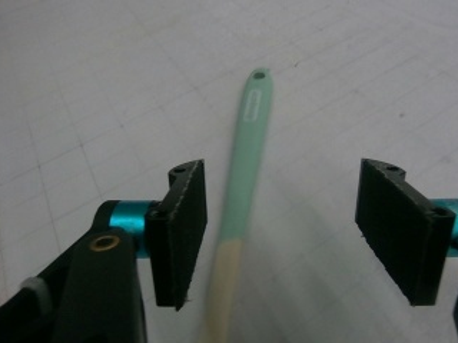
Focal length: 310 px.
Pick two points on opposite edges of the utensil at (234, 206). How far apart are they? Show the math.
Physical size ≈ 1.2 cm
Opposite edges: (223, 204), (251, 209)
Size in the image = √((251 − 223)² + (209 − 204)²) = 28 px
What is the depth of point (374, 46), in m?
0.191
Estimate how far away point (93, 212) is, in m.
0.147
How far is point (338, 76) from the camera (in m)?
0.180
